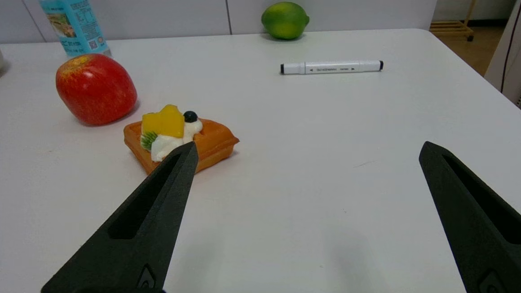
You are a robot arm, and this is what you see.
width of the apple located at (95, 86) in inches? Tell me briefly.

Probably around 2.9 inches.

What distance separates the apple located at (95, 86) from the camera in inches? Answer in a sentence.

It's 12.0 inches away.

